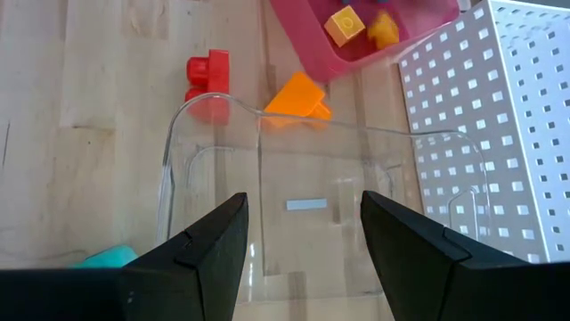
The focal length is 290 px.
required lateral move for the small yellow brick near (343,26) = right
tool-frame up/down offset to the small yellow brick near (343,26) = up by 8 cm
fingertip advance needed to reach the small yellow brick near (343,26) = 26 cm
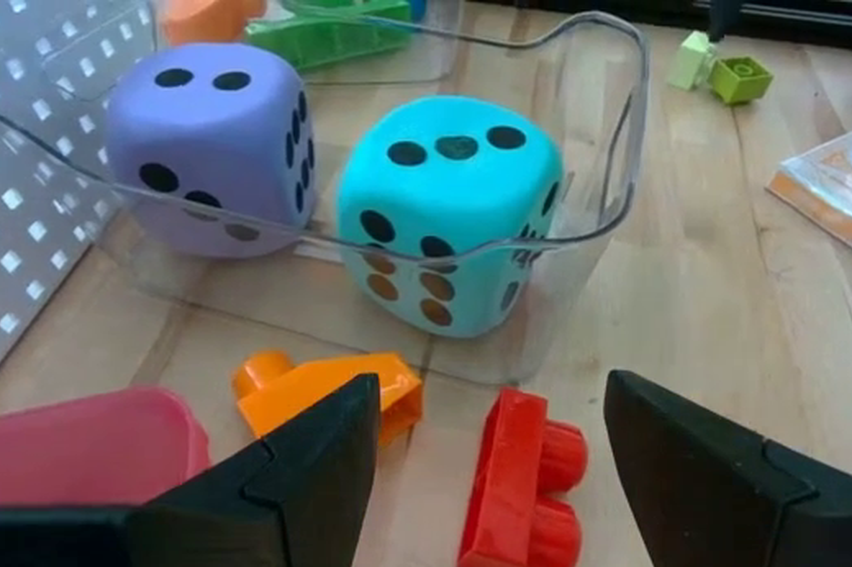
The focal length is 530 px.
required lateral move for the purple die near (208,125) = left
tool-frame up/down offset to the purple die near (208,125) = up by 5 cm
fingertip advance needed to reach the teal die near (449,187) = 11 cm
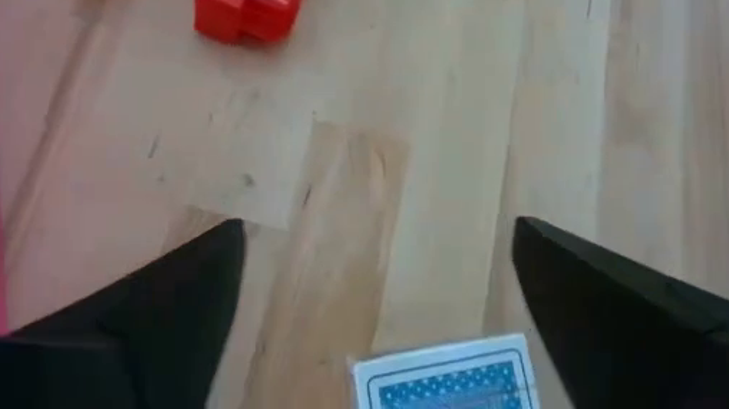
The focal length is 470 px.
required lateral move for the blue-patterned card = right
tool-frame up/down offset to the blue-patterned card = down by 8 cm
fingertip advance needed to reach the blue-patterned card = 4 cm
